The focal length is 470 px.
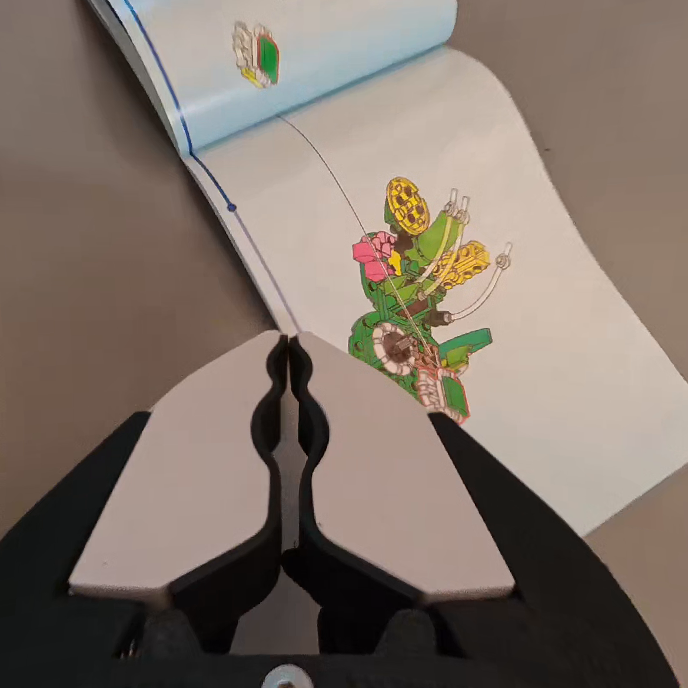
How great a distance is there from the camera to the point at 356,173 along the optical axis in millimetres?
193

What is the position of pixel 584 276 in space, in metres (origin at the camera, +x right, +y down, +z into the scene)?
(0.093, -0.025, 0.201)

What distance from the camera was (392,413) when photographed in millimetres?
97

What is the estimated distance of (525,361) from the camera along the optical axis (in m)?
0.187

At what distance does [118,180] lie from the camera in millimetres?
178

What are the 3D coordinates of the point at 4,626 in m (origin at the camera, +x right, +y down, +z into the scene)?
(-0.043, 0.036, 0.053)

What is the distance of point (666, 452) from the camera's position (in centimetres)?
18.7

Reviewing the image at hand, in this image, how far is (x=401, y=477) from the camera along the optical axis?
0.268ft

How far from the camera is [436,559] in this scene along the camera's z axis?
2.68 inches

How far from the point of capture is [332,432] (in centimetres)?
9.1

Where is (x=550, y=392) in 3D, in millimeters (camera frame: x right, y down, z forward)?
(75, 19, 185)

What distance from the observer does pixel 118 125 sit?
184 millimetres
